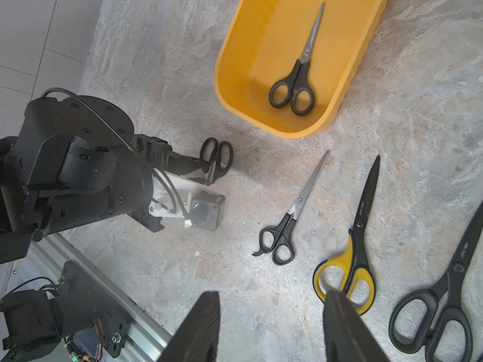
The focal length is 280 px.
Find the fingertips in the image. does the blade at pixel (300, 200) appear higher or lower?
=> In the image, the blade at pixel (300, 200) appears higher than the fingertips.
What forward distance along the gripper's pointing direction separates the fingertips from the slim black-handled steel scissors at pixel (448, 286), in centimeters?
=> Around 12.9 centimeters forward.
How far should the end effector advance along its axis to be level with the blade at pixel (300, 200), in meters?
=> About 0.231 meters along the axis.
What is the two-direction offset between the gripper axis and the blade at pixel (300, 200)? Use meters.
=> Move the gripper 0.037 meters right and 0.133 meters down.
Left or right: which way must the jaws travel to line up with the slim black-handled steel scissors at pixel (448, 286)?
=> Pretty sure it's right.
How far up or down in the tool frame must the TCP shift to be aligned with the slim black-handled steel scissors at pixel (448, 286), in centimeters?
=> It's 15.5 centimeters down in the gripper's frame.
